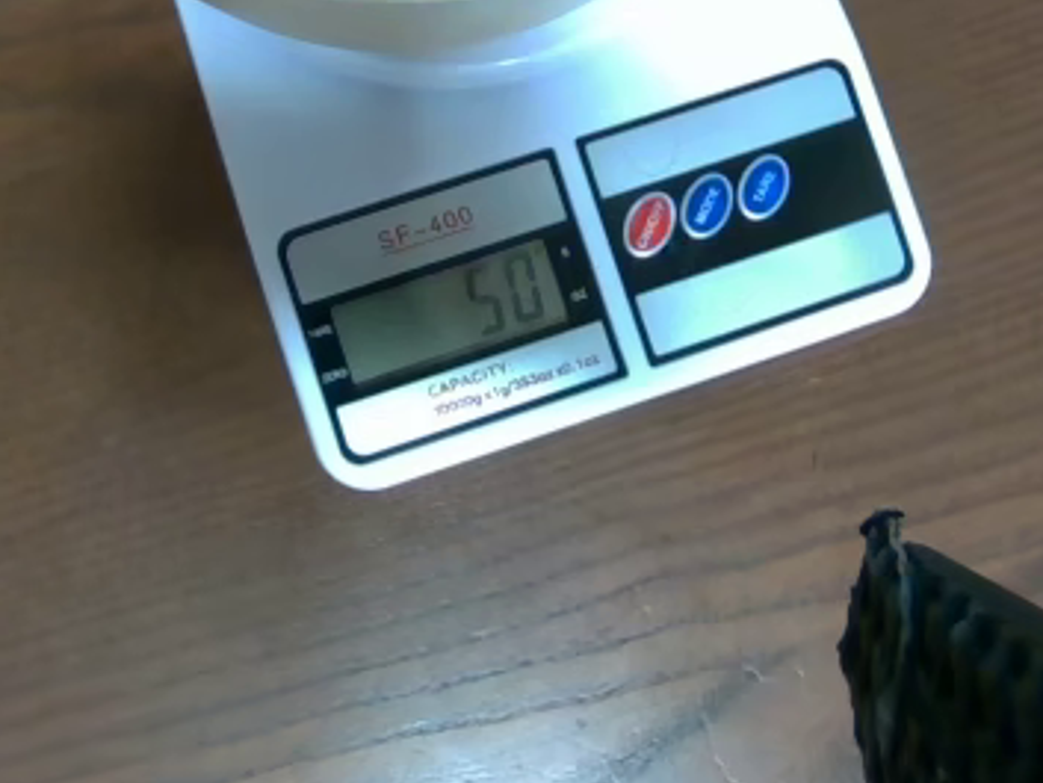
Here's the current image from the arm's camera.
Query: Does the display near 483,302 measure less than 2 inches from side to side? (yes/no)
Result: Yes
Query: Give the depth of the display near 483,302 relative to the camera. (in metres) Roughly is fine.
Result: About 0.22 metres
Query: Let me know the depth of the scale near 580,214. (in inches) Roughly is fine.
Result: About 9 inches
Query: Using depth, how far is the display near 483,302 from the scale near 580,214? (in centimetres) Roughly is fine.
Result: About 3 centimetres
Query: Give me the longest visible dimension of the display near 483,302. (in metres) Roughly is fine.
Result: About 0.05 metres
